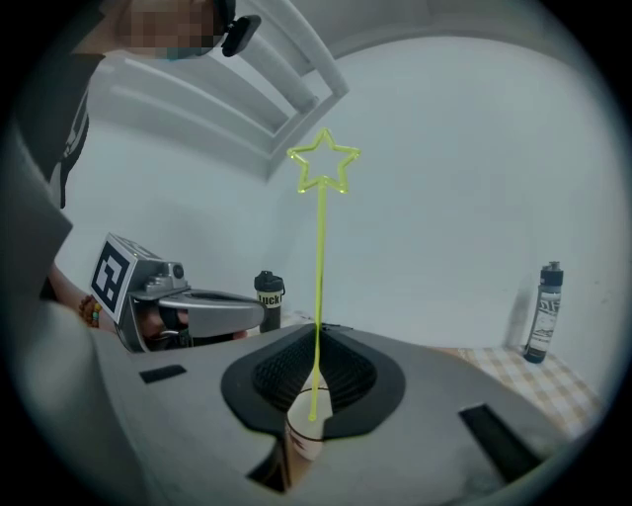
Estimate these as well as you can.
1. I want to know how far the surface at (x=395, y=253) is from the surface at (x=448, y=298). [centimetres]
Just about 21.4 centimetres.
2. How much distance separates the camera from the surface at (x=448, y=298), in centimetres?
It's 33.9 centimetres away.
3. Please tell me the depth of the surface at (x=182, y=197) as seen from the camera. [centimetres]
The camera is 46.0 centimetres from the surface at (x=182, y=197).
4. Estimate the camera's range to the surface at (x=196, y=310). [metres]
Close to 0.101 metres.
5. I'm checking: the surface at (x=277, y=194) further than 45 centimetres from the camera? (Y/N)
Y
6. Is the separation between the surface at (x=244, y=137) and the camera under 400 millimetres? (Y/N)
N
